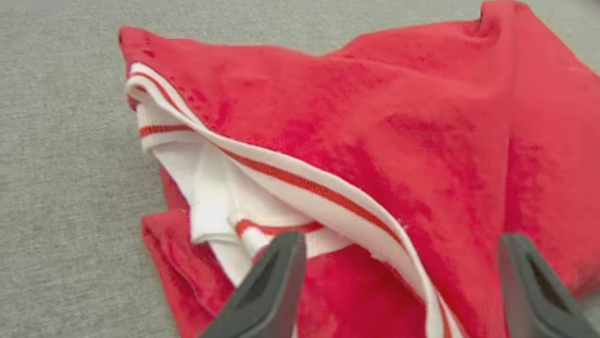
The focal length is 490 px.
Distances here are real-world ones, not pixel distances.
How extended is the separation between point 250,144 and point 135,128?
0.264 feet

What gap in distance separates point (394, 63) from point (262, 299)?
13.0cm

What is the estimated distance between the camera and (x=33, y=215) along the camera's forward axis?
0.183 metres

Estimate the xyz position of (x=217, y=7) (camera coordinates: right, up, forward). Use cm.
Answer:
(-4.9, 10.1, 32.7)

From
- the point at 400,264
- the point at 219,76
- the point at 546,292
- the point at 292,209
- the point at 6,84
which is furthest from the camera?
the point at 6,84

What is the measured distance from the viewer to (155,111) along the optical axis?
0.167 m

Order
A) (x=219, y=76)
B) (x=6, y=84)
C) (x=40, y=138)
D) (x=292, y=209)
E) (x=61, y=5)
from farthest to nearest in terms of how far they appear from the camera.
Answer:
(x=61, y=5) → (x=6, y=84) → (x=40, y=138) → (x=219, y=76) → (x=292, y=209)

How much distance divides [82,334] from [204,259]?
4.2cm

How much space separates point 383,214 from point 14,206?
134 mm

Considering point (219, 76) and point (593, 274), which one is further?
point (219, 76)

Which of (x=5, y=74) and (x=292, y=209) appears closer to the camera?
(x=292, y=209)

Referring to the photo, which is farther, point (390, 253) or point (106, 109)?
point (106, 109)

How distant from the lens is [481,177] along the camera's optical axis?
0.143 m

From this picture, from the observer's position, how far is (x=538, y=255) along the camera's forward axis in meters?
0.086

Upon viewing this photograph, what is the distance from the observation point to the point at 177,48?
0.188 metres

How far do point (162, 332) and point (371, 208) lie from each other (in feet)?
0.250

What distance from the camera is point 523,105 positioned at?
0.165m

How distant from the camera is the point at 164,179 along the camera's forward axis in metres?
0.194

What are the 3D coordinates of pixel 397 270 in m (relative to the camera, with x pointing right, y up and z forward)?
(0.027, -0.027, 0.127)

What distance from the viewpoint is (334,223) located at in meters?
0.138

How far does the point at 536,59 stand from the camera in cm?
18.8

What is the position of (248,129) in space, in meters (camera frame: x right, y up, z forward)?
(-0.016, 0.013, 0.167)
